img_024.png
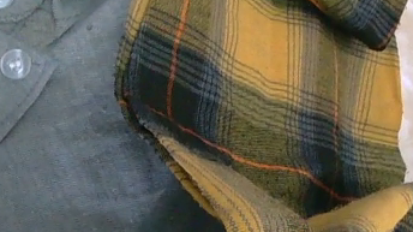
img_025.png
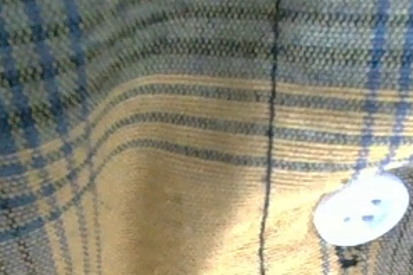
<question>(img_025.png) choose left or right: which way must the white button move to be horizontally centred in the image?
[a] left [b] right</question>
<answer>[a] left</answer>
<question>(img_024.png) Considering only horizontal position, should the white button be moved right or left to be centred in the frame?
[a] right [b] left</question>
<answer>[a] right</answer>
